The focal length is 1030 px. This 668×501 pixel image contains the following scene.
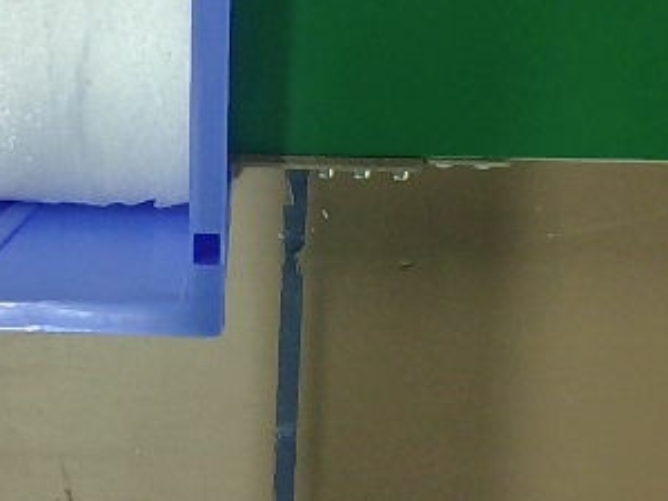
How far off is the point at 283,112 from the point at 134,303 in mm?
96

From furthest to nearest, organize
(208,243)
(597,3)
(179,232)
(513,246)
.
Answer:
(513,246), (179,232), (597,3), (208,243)

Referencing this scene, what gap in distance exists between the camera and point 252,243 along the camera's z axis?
467mm

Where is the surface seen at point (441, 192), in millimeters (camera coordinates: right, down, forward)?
(48, -26, 468)

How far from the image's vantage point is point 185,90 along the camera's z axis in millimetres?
414

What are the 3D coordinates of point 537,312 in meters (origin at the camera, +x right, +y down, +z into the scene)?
(0.092, 0.028, 0.486)

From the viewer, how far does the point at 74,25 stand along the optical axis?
403 mm

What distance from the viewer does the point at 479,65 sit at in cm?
38.2

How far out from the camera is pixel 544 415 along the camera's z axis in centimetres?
50.0

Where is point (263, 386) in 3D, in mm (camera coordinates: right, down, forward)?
(-33, 63, 485)

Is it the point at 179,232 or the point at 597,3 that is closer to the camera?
the point at 597,3

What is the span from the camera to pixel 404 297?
0.479 m

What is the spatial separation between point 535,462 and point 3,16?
316 millimetres

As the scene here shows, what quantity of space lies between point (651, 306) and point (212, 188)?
9.95 inches

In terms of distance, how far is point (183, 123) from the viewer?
1.369ft

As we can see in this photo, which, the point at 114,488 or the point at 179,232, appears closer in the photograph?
the point at 179,232

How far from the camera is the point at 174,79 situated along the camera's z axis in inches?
16.23

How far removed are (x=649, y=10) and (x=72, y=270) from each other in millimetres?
227

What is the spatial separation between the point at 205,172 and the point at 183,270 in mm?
55

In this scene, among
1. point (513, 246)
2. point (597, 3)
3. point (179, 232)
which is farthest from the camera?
point (513, 246)

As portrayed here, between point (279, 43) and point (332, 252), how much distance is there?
125mm

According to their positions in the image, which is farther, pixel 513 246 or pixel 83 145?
pixel 513 246

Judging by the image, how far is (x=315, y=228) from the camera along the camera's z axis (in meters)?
0.467
